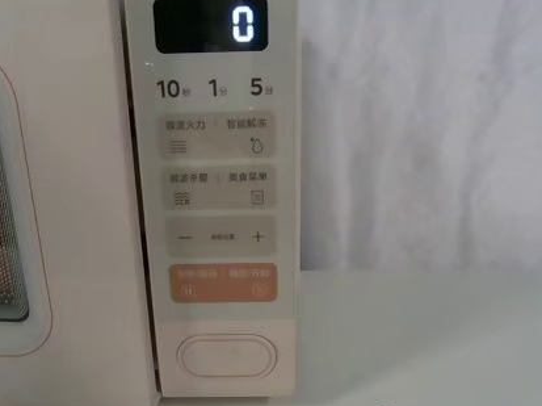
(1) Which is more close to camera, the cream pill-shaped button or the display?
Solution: The display.
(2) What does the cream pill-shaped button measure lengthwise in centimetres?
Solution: About 5.6cm.
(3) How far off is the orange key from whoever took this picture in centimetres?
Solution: About 28.0cm.
